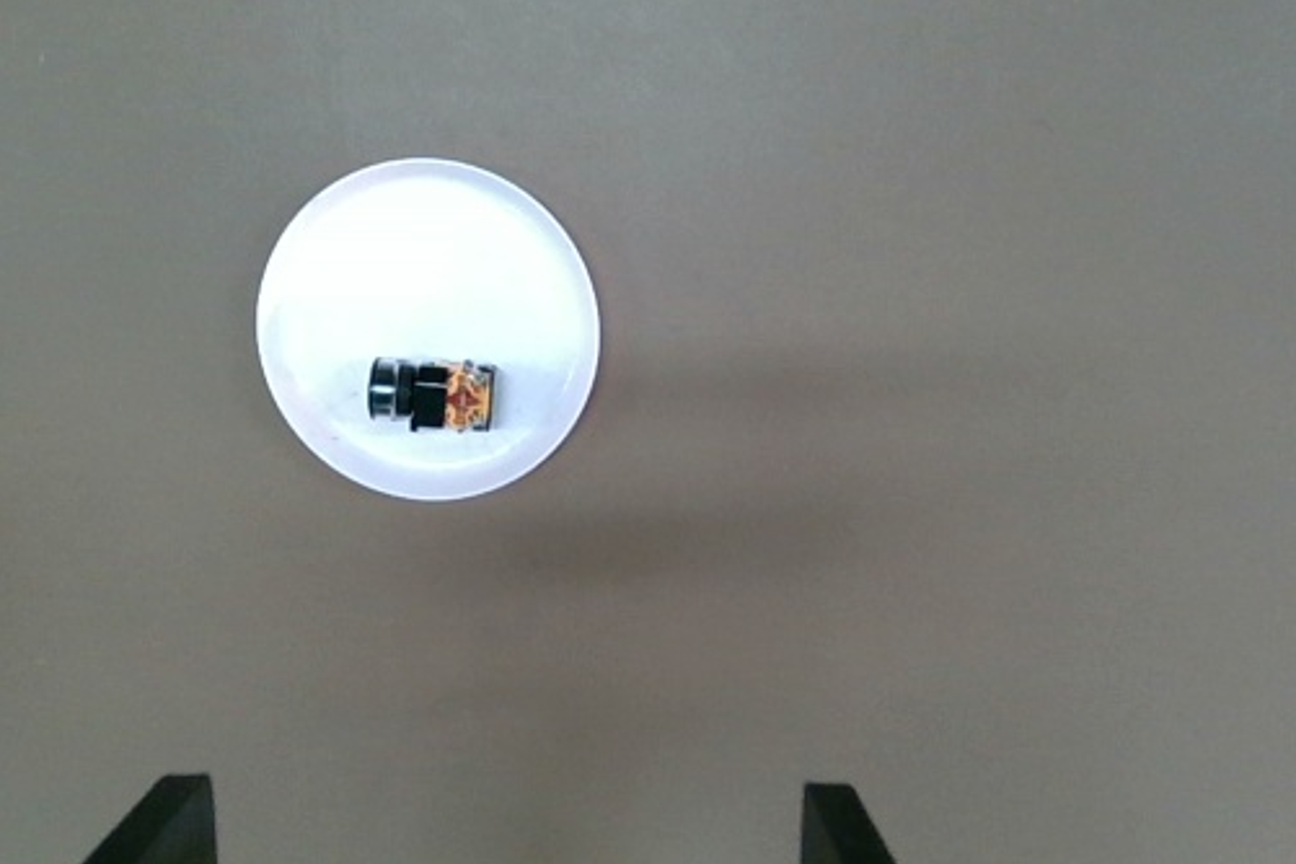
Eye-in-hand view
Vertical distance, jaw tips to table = 41 cm.
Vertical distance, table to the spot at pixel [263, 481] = 0 cm.
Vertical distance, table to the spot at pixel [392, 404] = 3 cm.
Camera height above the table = 55 cm.
